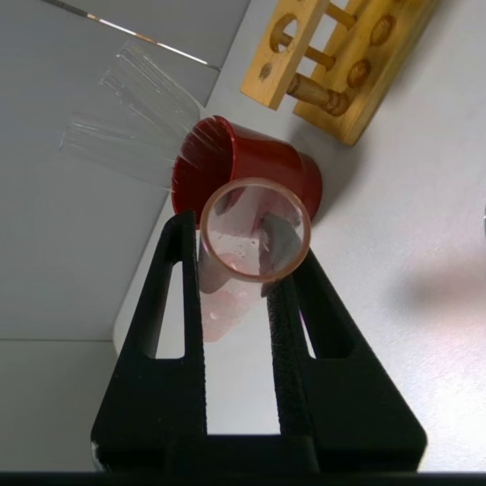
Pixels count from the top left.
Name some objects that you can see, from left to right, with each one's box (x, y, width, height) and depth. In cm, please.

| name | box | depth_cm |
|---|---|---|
| red cup | [171, 116, 152, 107] | 33.7 |
| wooden test tube rack | [242, 0, 195, 145] | 31.2 |

